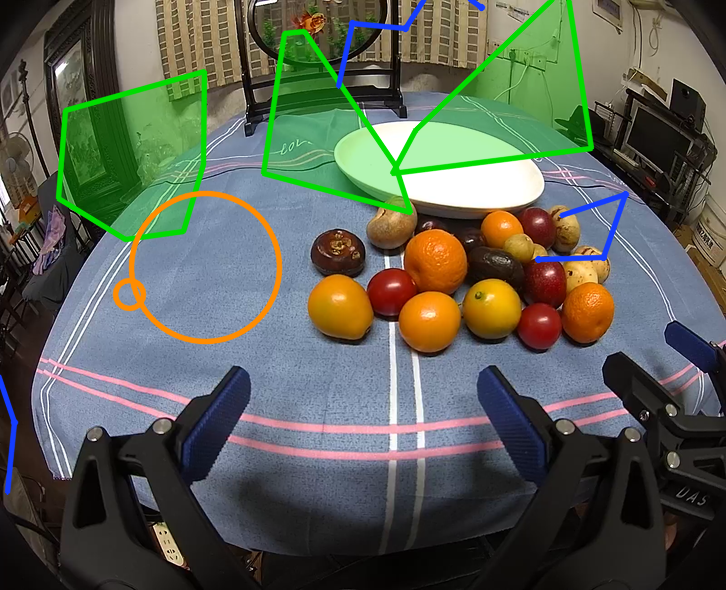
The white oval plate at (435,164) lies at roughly 33.3 cm from the camera.
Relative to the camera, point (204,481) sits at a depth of 10.4 cm.
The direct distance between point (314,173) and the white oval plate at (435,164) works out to 15.8 cm.
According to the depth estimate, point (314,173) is 32.8 cm from the camera.
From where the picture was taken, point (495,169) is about 32.4 cm away.
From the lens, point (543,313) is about 15.2 cm away.
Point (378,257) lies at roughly 22.7 cm from the camera.
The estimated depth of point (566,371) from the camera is 14.3 cm.
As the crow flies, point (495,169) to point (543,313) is 25.5 cm.
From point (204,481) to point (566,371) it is 22.9 cm.
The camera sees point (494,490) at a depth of 9.7 cm.
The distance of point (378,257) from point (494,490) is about 18.6 cm.
